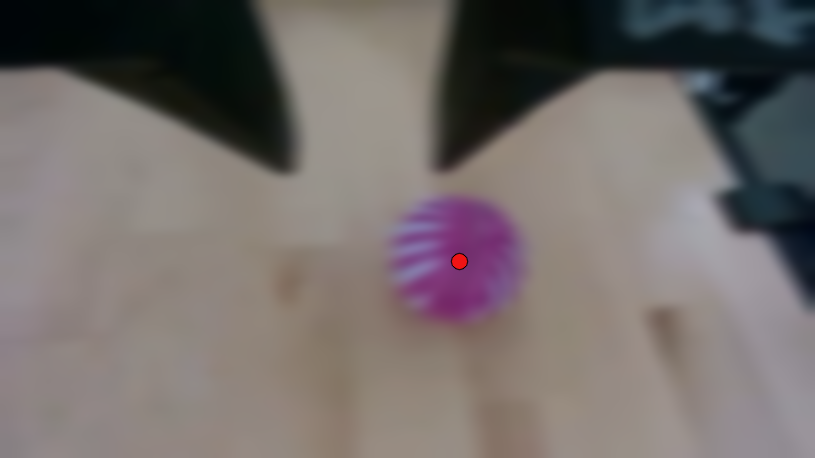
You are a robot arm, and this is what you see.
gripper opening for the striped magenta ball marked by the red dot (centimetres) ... 5.2
